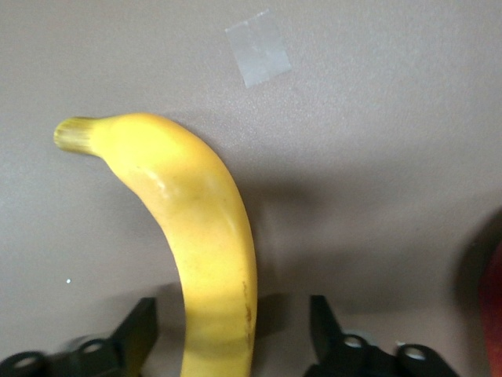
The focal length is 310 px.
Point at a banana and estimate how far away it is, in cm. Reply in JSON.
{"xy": [200, 236], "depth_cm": 12.5}
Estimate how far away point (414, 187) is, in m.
0.149
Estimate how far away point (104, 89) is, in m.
0.153
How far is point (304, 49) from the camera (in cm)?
14.3
